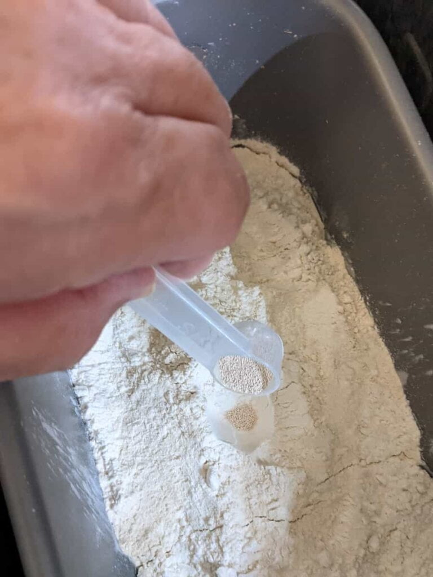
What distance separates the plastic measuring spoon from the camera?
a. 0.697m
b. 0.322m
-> b. 0.322m
